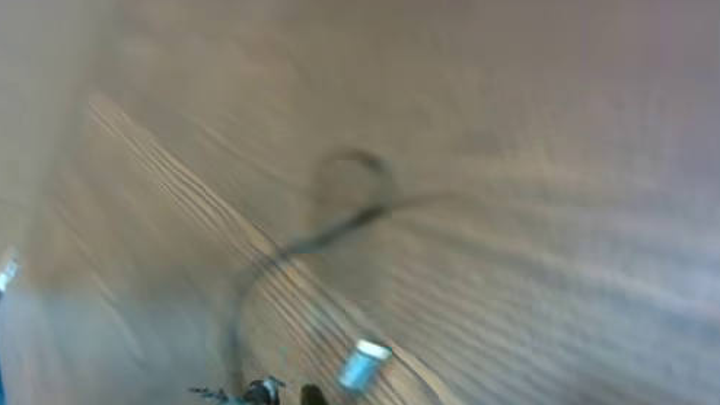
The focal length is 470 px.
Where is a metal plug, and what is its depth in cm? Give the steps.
Location: (363, 366)
Endpoints: (347, 389), (378, 343)
Size in the image = sqrt((378 - 347)**2 + (389 - 343)**2) = 55 px
Physical size ~ 3.3 cm
Distance = focal length * physical size / size in the image = 470 * 3.3 / 55 = 28.2 cm
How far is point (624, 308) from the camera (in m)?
0.193
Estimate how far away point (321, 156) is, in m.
0.342
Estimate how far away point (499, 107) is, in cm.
25.6
